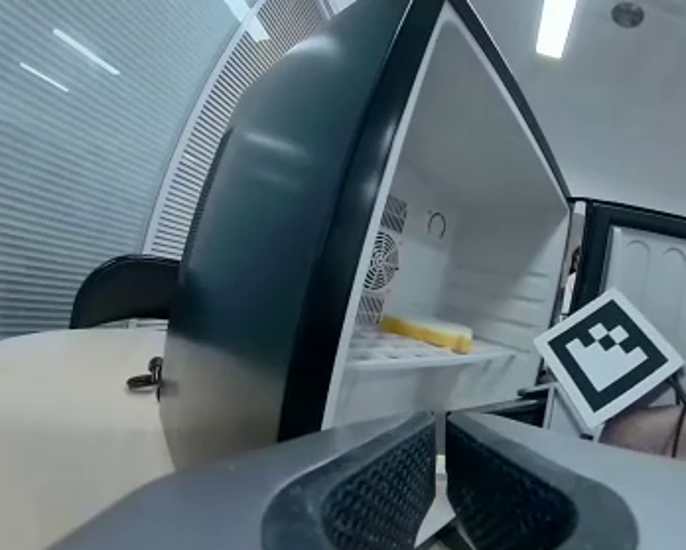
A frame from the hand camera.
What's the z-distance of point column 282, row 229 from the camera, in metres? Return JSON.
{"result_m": 0.16}

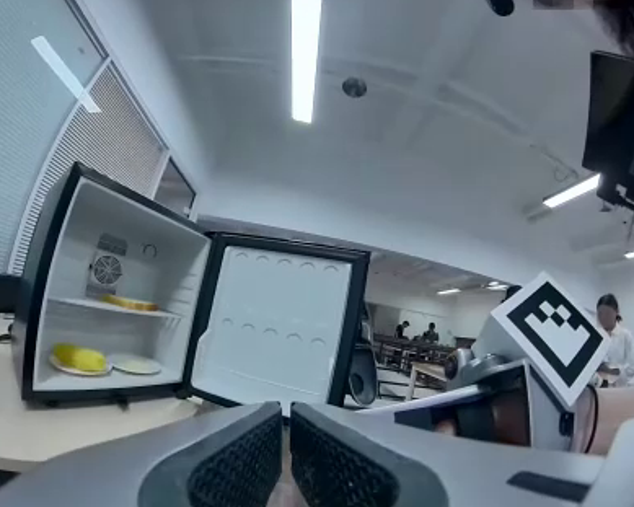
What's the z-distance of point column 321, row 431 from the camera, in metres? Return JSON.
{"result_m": 0.08}

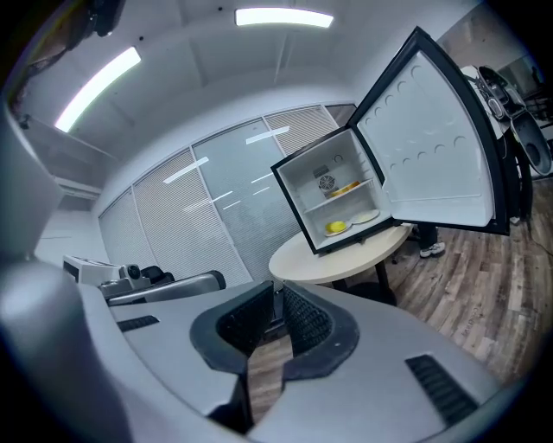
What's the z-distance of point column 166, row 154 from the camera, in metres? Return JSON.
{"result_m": 1.42}

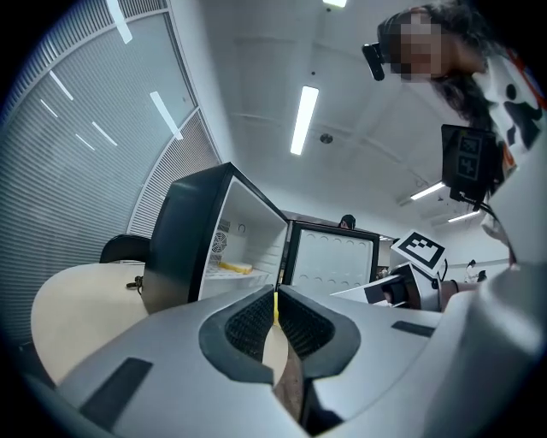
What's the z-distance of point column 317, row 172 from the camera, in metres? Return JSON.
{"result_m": 3.31}

